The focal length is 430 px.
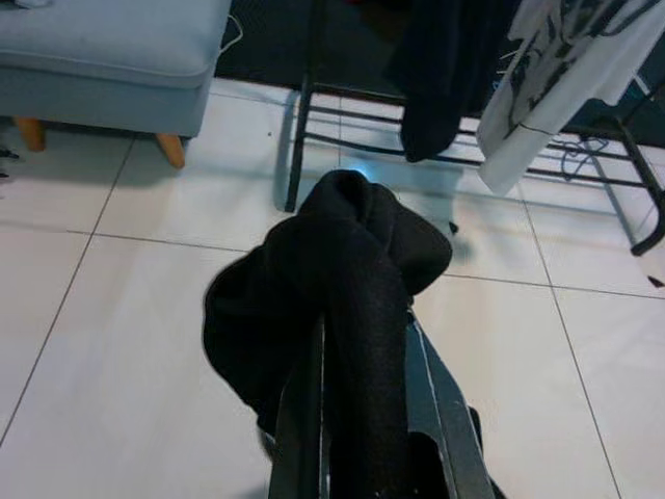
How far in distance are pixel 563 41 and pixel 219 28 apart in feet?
2.251

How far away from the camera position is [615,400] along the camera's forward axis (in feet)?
3.088

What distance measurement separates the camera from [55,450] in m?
0.677

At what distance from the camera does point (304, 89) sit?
43.86 inches

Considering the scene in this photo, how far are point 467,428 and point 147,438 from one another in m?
0.788

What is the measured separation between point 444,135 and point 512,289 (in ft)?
1.409

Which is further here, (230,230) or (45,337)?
(230,230)

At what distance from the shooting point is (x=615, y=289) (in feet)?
3.729

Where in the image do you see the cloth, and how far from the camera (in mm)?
(335, 272), 79 mm

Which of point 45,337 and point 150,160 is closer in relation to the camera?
point 45,337

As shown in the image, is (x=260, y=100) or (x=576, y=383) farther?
(x=260, y=100)

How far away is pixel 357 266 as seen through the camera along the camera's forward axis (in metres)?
0.076

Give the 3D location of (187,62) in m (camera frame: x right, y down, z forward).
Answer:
(-0.282, -0.347, 0.796)

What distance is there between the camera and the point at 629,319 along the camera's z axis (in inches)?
42.90

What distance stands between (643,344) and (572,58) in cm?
74.3

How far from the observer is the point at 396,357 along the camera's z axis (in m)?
0.069

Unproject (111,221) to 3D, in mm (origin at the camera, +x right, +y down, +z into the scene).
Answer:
(-502, -54, 938)

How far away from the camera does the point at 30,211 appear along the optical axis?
91.5 cm
